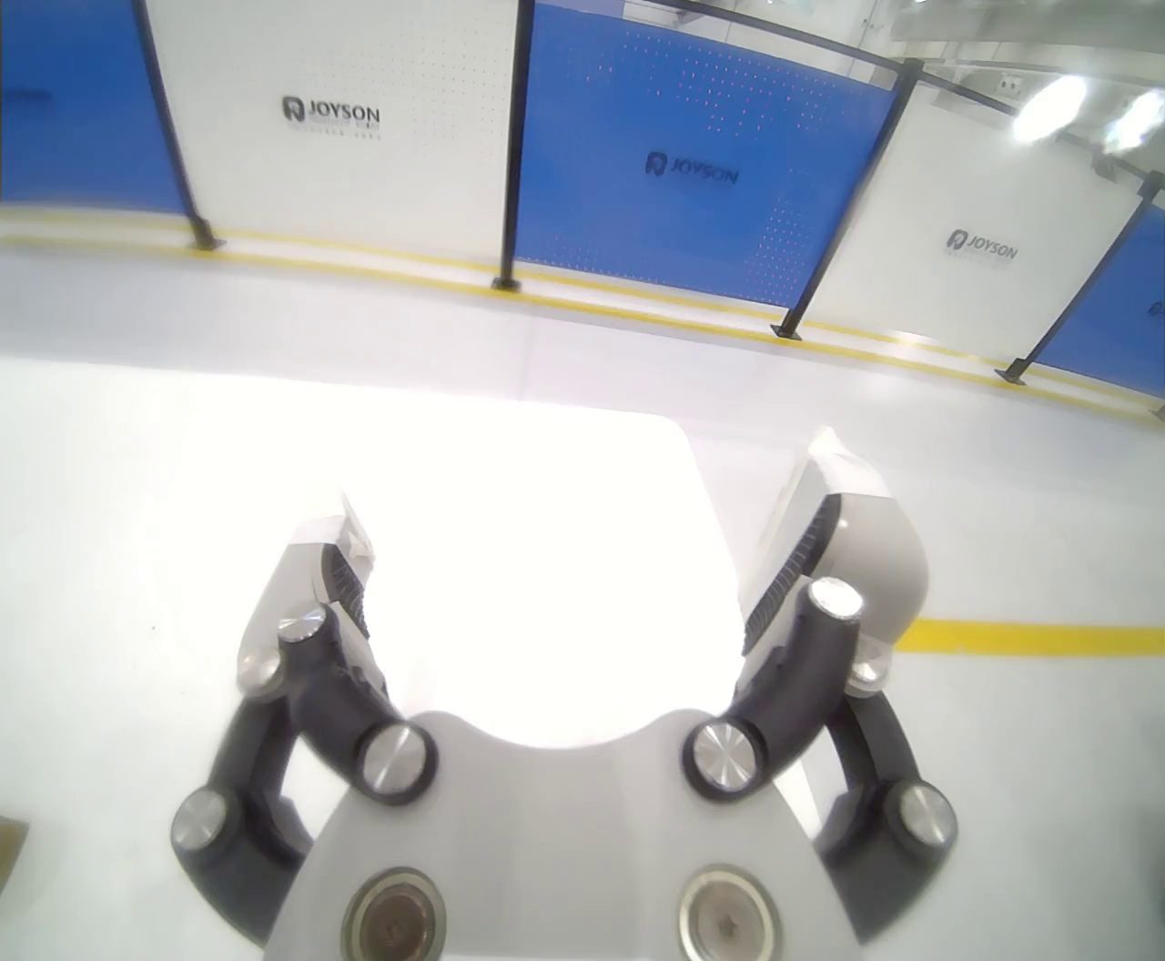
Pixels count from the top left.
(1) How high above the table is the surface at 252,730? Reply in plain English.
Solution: Its height is 0.186 m.
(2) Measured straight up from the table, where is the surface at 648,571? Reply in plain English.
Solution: Its height is 0.000 m.
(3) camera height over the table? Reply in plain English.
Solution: It's 0.280 m up.
